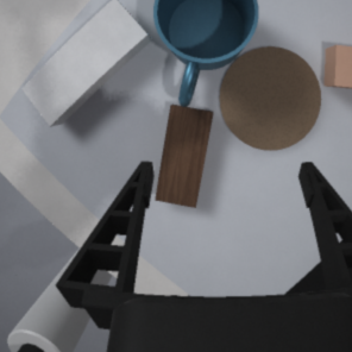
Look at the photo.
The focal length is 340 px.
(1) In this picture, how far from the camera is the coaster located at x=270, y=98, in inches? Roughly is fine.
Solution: about 12 inches
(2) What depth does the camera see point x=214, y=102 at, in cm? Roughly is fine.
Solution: about 32 centimeters
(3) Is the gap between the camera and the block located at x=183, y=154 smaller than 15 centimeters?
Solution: no
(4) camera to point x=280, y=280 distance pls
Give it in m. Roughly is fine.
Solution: about 0.37 meters
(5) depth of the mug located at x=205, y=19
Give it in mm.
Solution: about 301 millimeters
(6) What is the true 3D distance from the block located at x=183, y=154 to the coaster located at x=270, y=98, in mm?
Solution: about 101 millimeters
